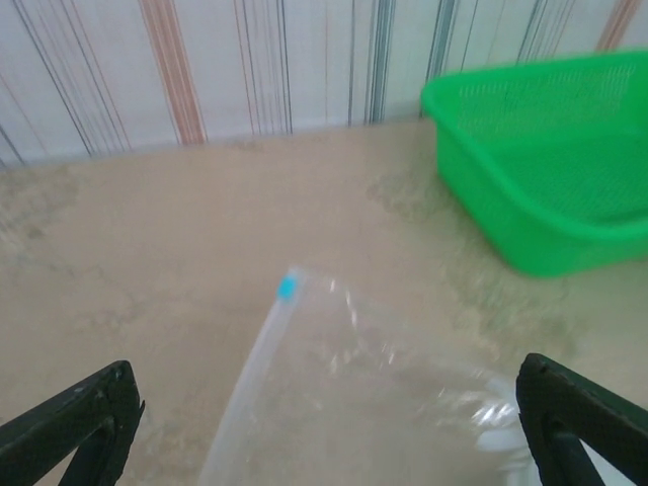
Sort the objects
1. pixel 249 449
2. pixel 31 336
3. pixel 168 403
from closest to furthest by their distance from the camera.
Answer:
1. pixel 249 449
2. pixel 168 403
3. pixel 31 336

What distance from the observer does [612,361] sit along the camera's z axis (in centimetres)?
30.5

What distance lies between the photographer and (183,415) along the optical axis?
28.1 centimetres

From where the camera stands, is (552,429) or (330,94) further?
(330,94)

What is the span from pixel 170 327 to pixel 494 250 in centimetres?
30.9

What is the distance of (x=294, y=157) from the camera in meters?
0.50

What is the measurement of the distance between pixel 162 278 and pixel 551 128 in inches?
19.77

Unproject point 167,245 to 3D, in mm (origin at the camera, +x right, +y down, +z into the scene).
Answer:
(-154, 5, 397)

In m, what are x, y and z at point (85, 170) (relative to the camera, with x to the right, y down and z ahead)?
(-0.293, -0.087, 0.489)

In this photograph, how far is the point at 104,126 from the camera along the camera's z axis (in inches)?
20.40

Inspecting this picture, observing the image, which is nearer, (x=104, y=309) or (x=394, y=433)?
(x=394, y=433)

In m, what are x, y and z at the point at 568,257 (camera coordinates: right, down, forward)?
(0.204, 0.014, 0.321)

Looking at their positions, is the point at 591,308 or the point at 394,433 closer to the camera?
the point at 394,433

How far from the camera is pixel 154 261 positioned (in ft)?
1.25

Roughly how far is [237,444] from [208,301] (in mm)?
126

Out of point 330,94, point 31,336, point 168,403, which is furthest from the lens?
point 330,94

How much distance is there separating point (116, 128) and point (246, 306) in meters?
0.34

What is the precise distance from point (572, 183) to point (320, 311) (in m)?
0.34

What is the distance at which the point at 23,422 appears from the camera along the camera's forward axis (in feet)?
0.21

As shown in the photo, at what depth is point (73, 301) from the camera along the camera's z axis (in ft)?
1.15

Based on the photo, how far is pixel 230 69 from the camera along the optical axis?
49.9 cm

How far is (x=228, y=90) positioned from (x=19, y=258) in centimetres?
30.8

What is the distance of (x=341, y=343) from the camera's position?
319 millimetres
